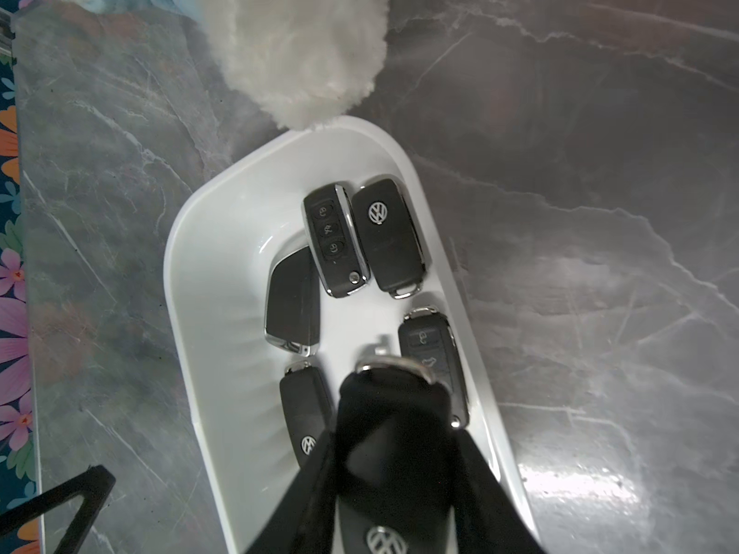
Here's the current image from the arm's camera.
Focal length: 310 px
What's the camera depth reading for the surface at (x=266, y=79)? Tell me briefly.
Roughly 0.101 m from the viewpoint.

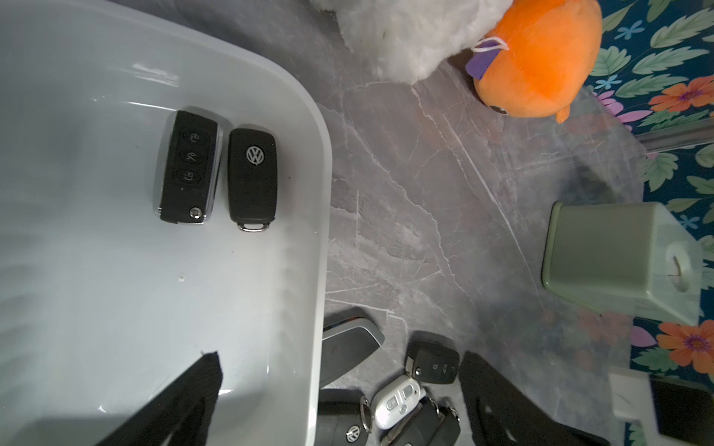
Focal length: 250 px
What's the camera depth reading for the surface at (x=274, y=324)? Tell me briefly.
Roughly 0.198 m from the viewpoint.

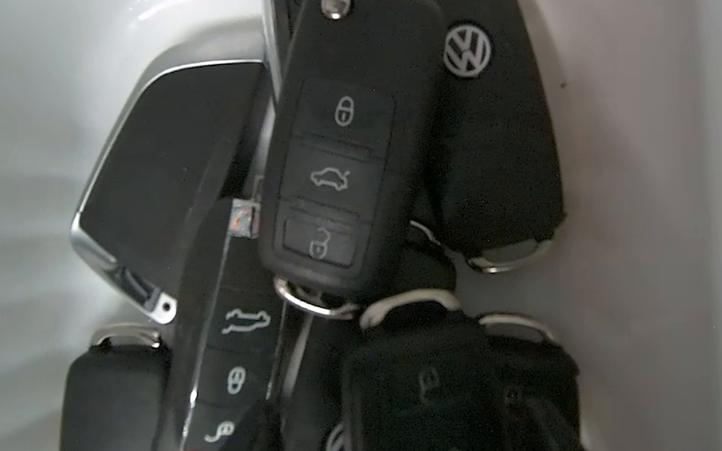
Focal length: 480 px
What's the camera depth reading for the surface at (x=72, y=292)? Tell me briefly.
Roughly 0.148 m from the viewpoint.

